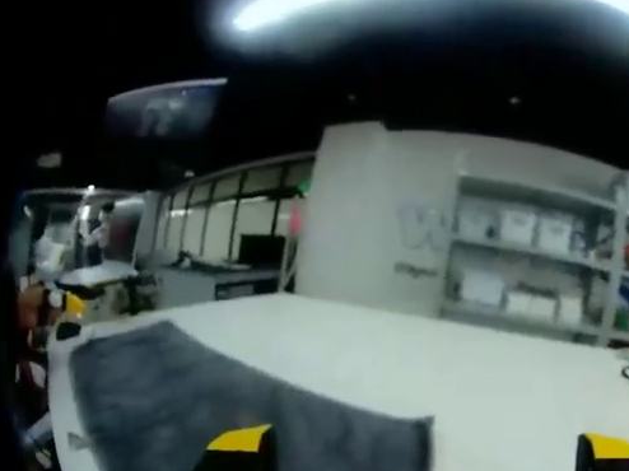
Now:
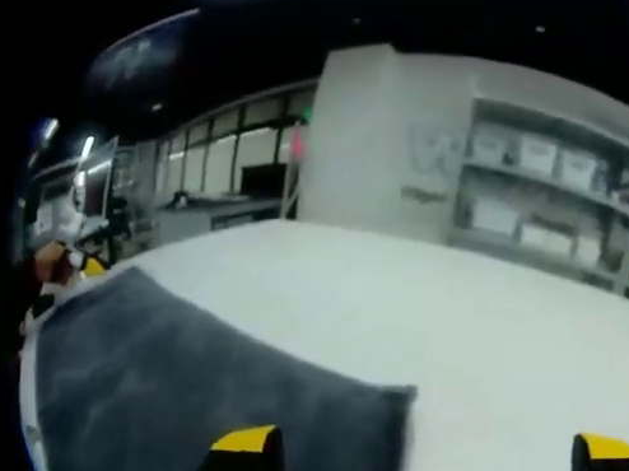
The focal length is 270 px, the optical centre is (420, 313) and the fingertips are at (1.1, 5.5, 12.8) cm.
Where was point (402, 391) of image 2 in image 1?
[422, 420]
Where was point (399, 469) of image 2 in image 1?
out of view
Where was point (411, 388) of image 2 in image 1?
[429, 418]
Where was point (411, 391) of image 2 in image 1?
[430, 420]
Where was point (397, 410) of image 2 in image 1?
[419, 435]
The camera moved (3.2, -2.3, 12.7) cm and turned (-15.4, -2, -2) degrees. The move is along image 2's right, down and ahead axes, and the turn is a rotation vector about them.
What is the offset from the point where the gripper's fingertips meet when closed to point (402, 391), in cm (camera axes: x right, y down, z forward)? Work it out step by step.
Match in image 1: (422, 420)
Lens distortion: too large to triangulate
Depth ≈ 22.4 cm
Right of the camera ≈ -1.5 cm
Down from the camera ≈ 6.7 cm
Offset = (right, down, depth) − fingertips = (-1.5, 6.7, 22.4) − (1.1, 5.5, 12.8) = (-2.6, 1.2, 9.6) cm
Between the fingers? no
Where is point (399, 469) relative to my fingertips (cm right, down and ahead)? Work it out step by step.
Match in image 1: out of view, so can't triangulate
Depth ≈ 15.5 cm
Right of the camera ≈ -1.4 cm
Down from the camera ≈ 10.2 cm
Offset = (right, down, depth) − fingertips = (-1.4, 10.2, 15.5) − (1.1, 5.5, 12.8) = (-2.5, 4.7, 2.7) cm
Between the fingers? no
